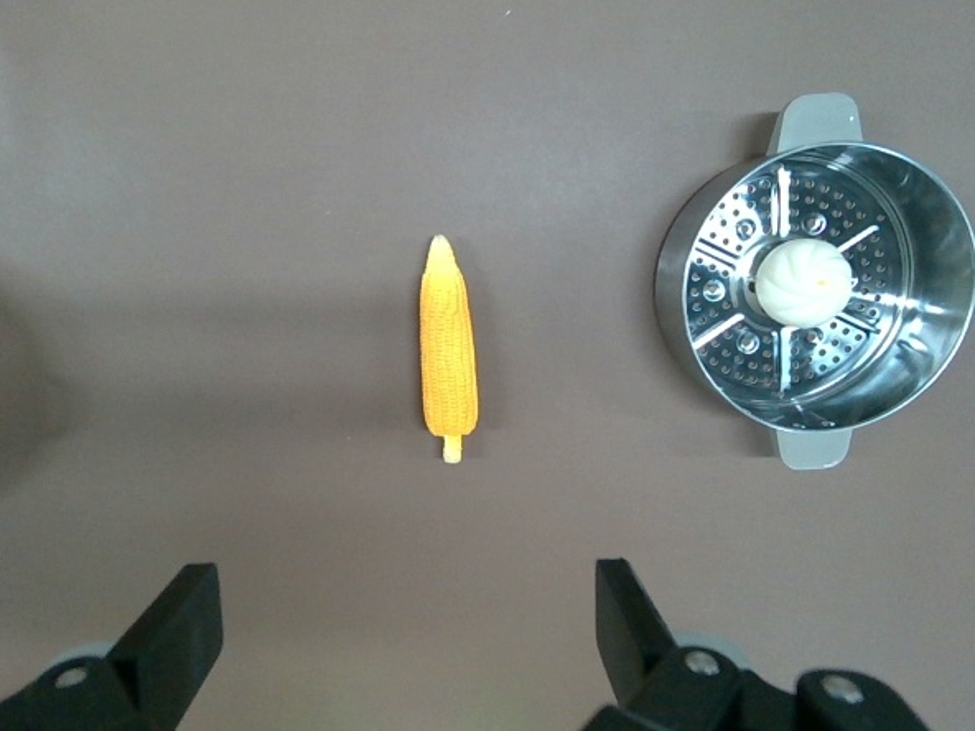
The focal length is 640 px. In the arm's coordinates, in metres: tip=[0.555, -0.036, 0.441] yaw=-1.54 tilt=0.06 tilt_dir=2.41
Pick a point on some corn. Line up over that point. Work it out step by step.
Corn: pixel (445, 335)
Where the gripper would land: (453, 333)
Offset right in the picture: about -0.007 m
Offset up in the picture: about -0.001 m
Picture right, in the arm's axes = (cos(yaw), sin(yaw)) = (cos(-1.54), sin(-1.54)) = (0.031, -1.000)
Picture up, in the arm's axes = (-sin(yaw), cos(yaw)) = (1.000, 0.031)
Move = offset right * picture right + offset up * picture up = -0.007 * (0.031, -1.000) + (-0.001) * (1.000, 0.031) = (-0.001, 0.007) m
Goal = tip + move = (0.555, -0.036) + (-0.001, 0.007) = (0.554, -0.029) m
Length of the move = sqrt((-0.001)^2 + 0.007^2) = 0.007 m
Lined up before the move (within 0.02 m)? 0.007 < 0.02, so yes
